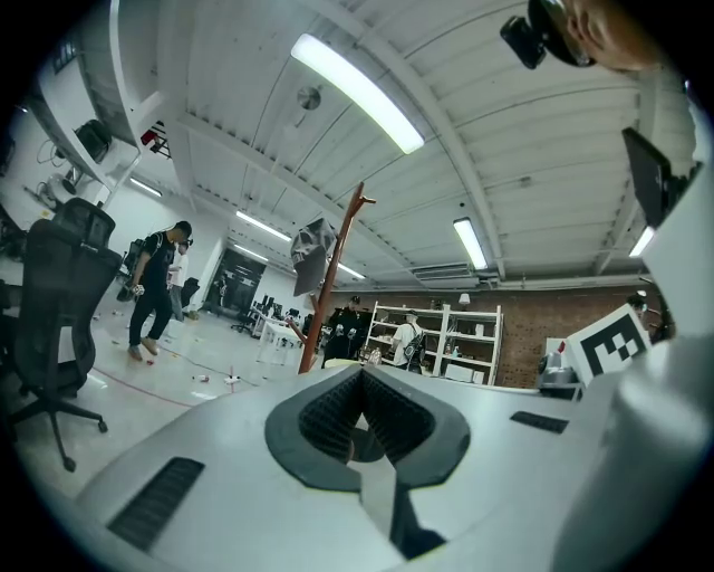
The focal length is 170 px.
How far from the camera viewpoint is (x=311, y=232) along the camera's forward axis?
0.517 metres

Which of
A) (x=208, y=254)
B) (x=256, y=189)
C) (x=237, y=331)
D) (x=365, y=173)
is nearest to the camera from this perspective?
(x=365, y=173)

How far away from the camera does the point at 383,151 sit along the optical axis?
1444mm

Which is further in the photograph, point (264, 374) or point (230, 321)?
point (230, 321)

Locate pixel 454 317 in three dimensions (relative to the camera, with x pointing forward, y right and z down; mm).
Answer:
(3072, 1900, 663)

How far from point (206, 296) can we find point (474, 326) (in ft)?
22.934

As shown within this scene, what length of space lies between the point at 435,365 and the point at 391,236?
8.058ft

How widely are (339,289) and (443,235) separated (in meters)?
3.510

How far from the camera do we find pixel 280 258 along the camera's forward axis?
4840mm

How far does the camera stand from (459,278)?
3.007 m

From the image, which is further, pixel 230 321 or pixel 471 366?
pixel 230 321

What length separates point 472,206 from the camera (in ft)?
5.597

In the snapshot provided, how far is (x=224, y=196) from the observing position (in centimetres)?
272.7

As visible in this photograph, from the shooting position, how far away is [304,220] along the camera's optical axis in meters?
3.086

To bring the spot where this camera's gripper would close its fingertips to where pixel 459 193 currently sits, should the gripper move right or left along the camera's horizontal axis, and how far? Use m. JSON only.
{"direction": "right", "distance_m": 1.135}

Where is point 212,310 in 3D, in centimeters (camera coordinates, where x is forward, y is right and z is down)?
(415.0, -447.9, 77.4)

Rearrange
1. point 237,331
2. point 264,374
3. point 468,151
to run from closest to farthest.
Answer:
point 468,151, point 264,374, point 237,331

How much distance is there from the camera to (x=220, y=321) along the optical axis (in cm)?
410.5

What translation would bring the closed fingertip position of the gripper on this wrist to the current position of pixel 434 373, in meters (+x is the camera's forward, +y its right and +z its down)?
(2.541, 1.328, 1.534)

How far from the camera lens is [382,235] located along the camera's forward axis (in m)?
2.928

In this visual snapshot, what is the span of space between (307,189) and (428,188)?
1605mm

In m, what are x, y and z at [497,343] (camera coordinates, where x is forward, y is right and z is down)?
(2.095, 2.121, 0.909)

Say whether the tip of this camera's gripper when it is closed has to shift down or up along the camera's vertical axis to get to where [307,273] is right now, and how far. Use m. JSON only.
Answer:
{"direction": "up", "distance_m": 0.087}

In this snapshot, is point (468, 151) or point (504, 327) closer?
point (468, 151)

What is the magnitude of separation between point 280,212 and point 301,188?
1188 millimetres

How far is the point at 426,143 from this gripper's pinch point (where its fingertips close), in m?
1.863

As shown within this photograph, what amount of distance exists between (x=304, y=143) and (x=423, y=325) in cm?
377.8
